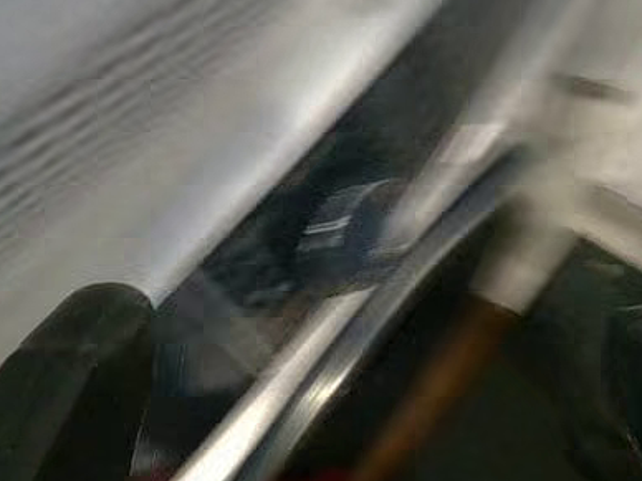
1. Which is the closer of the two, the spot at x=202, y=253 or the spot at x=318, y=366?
the spot at x=202, y=253
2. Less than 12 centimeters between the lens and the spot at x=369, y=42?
no
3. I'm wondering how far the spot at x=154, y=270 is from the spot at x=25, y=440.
12.9 centimeters
